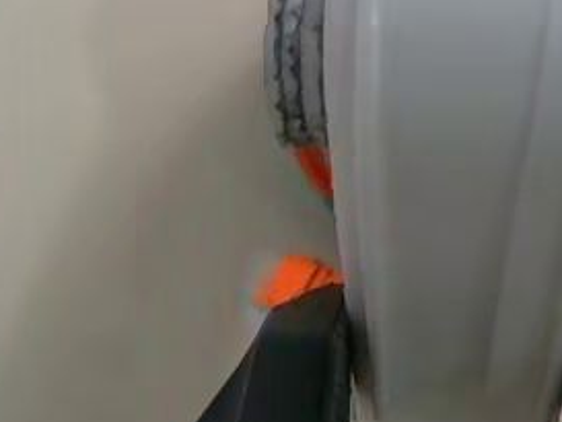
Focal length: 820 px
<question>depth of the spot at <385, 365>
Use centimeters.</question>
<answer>8.1</answer>
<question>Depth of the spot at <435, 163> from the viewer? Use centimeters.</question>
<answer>6.6</answer>
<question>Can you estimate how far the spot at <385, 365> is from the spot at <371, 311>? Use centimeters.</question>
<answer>0.7</answer>
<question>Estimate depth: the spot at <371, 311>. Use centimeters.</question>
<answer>7.8</answer>
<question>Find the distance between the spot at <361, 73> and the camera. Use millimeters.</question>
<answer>66</answer>
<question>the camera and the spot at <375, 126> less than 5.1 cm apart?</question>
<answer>No</answer>
